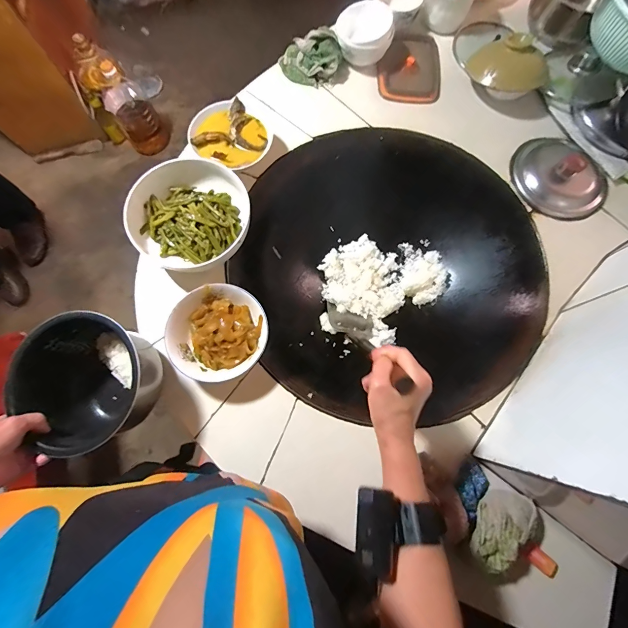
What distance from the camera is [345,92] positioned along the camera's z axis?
2.372 feet

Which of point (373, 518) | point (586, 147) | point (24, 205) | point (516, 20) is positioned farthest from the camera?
point (24, 205)

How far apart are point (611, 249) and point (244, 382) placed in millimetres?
716

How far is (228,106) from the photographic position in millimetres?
641

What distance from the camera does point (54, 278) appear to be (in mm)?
1433

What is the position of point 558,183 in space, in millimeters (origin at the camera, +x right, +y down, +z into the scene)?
(481, -257, 664)

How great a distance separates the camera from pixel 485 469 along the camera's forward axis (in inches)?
21.08

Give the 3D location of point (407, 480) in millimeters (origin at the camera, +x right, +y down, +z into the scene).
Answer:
(97, 172, 350)

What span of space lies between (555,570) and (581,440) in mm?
270

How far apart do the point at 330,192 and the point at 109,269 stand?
1.159 metres

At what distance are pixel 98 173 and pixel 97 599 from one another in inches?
72.47

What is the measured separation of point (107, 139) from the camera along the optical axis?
1566mm

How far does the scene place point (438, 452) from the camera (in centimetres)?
52.5

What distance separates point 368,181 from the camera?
74.8 cm

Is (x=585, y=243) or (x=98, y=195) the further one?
(x=98, y=195)

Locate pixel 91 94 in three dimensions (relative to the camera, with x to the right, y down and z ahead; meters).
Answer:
(-0.916, -0.904, 1.393)

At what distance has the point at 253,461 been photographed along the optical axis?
0.523 meters

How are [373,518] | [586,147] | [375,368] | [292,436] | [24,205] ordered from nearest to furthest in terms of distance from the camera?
[373,518]
[375,368]
[292,436]
[586,147]
[24,205]

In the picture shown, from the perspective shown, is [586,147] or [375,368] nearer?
[375,368]

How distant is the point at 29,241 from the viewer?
1.307 m

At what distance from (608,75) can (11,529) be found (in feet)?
3.475

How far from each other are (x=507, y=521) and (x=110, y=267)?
5.204 feet

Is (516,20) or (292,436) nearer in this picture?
(292,436)
